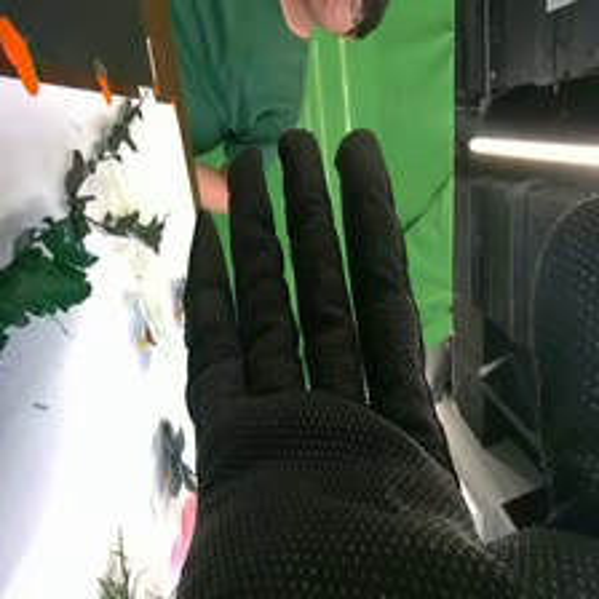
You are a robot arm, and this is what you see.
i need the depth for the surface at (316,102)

1.129 metres

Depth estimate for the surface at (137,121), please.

0.274 metres

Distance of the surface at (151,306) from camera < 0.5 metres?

yes

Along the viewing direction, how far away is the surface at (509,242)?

1.676 metres

